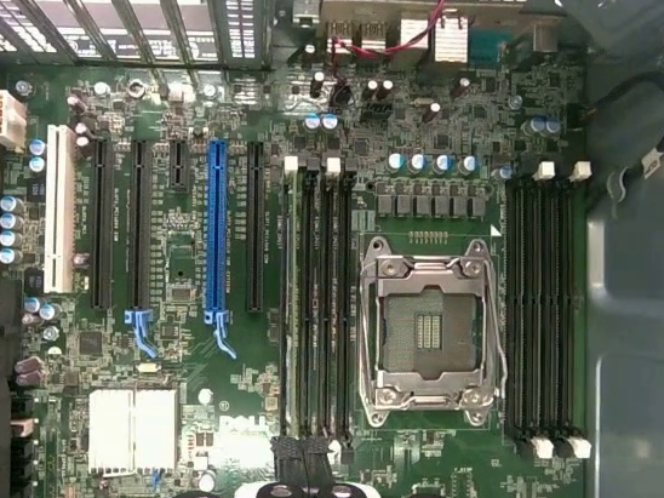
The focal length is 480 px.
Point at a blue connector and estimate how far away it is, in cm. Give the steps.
Location: (215, 309)
Opposite edges: (211, 141), (220, 348)
Size in the image = sqrt((220 - 211)**2 + (348 - 141)**2) = 207 px
True size ~ 10.8 cm
Distance = focal length * true size / size in the image = 480 * 10.8 / 207 = 25.0 cm
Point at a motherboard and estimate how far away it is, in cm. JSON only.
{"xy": [293, 251], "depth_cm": 23.4}
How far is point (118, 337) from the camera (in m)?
0.258
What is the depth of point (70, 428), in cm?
25.5
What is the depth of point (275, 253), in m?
0.262
